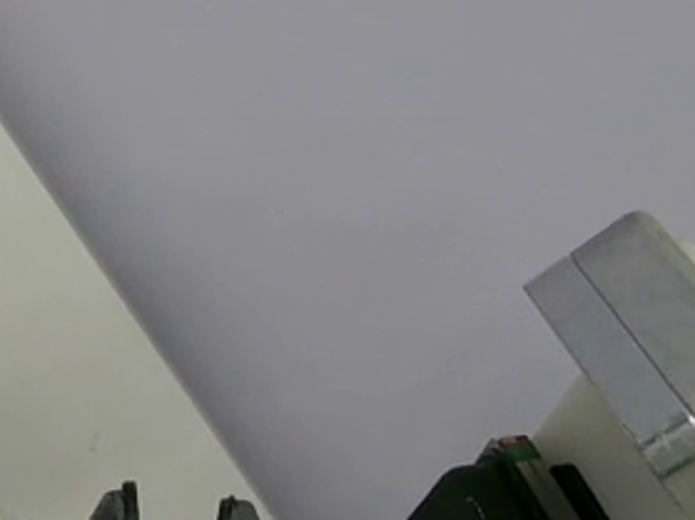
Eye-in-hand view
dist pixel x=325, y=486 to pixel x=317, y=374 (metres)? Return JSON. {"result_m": 0.099}
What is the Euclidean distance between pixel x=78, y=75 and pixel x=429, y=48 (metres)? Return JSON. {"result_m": 0.290}
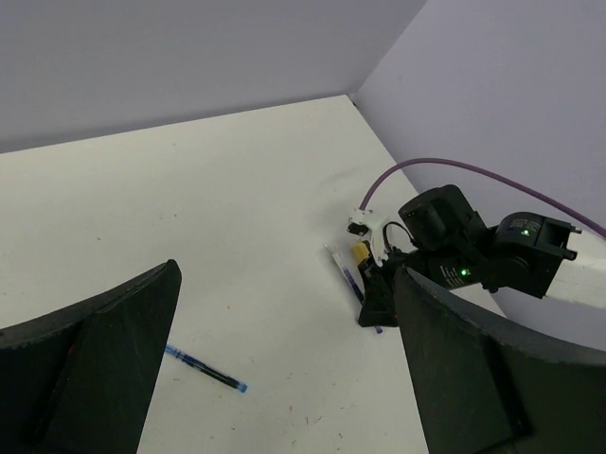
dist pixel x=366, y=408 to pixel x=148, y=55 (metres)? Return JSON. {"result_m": 0.546}
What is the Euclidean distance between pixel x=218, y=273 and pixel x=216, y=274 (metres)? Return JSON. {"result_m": 0.003}
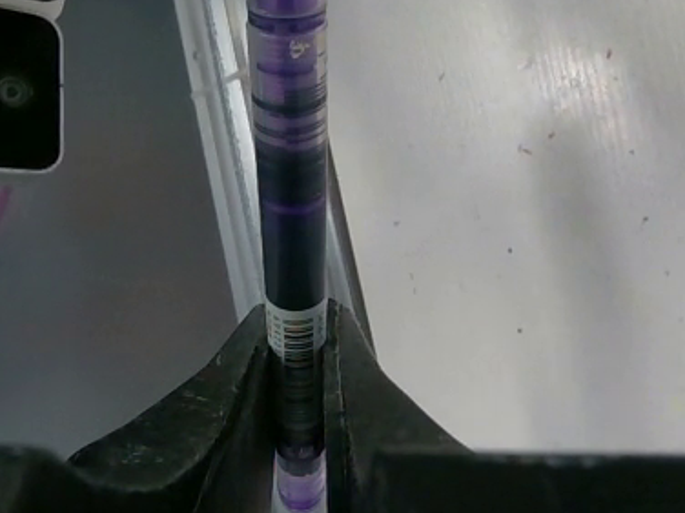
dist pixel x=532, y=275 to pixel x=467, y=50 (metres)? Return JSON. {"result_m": 0.114}
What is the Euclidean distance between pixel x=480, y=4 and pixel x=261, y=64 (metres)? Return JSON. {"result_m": 0.285}
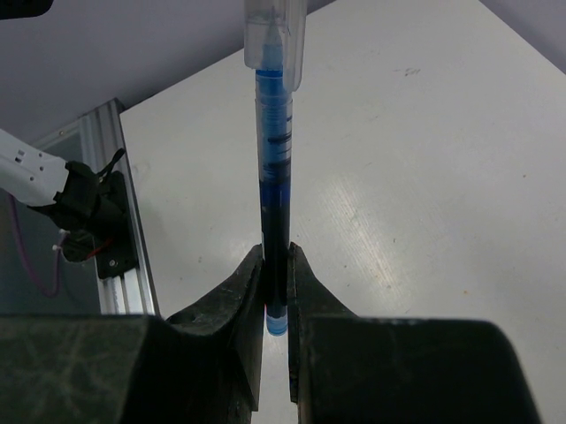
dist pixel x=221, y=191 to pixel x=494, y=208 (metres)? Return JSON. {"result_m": 0.407}
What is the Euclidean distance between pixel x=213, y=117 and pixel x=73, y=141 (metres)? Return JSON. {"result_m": 0.317}
